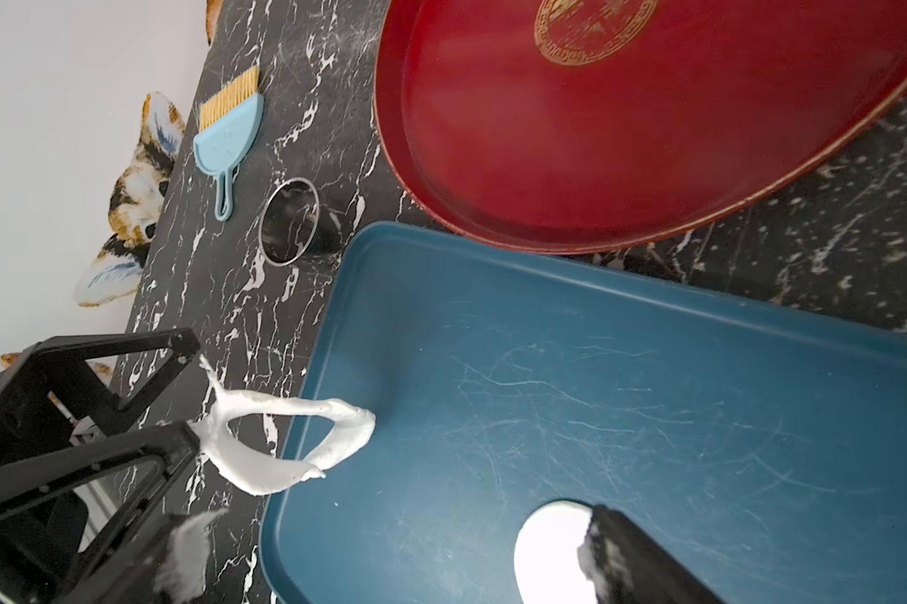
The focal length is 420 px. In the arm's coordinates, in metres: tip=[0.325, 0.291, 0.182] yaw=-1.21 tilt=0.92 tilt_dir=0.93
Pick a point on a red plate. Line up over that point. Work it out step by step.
Red plate: at (626, 64)
Where the gripper would land: (573, 468)
Error right in the picture ≈ 0.053 m
Error up in the picture ≈ 0.210 m
Picture right, in the arm's axes = (cos(yaw), sin(yaw)) = (cos(-1.21), sin(-1.21)) = (0.353, -0.936)
Picture up, in the arm's axes = (-sin(yaw), cos(yaw)) = (0.936, 0.353)
Move = error right × picture right + error up × picture up = 0.053 × (0.353, -0.936) + 0.210 × (0.936, 0.353) = (0.215, 0.025) m
New position = tip + move = (0.325, 0.291) + (0.215, 0.025) = (0.540, 0.316) m
Distance to move = √(0.215² + 0.025²) = 0.216 m
Lined up before the move (within 0.02 m)? 0.216 ≥ 0.02, so no
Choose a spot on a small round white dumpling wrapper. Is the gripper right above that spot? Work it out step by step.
Small round white dumpling wrapper: at (555, 587)
Where the gripper would land: (573, 468)
Error right in the picture ≈ -0.014 m
Error up in the picture ≈ -0.054 m
Picture right, in the arm's axes = (cos(yaw), sin(yaw)) = (cos(-1.21), sin(-1.21)) = (0.353, -0.936)
Picture up, in the arm's axes = (-sin(yaw), cos(yaw)) = (0.936, 0.353)
Move = error right × picture right + error up × picture up = -0.014 × (0.353, -0.936) + (-0.054) × (0.936, 0.353) = (-0.055, -0.006) m
New position = tip + move = (0.325, 0.291) + (-0.055, -0.006) = (0.270, 0.285) m
Distance to move = √((-0.055)² + (-0.006)²) = 0.055 m
Lined up (within 0.02 m)? 0.055 ≥ 0.02, so no
